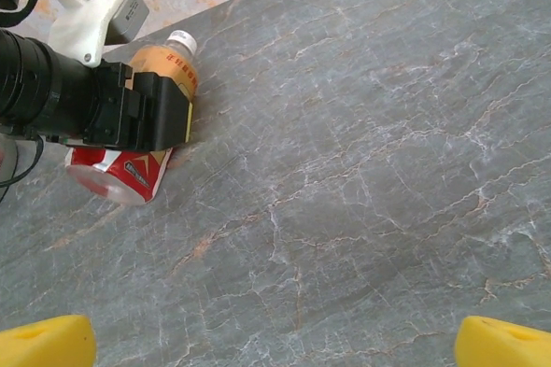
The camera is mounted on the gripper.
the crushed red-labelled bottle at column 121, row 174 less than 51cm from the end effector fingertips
yes

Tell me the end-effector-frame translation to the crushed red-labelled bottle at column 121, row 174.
12.1cm left, 3.8cm down, 19.8cm forward

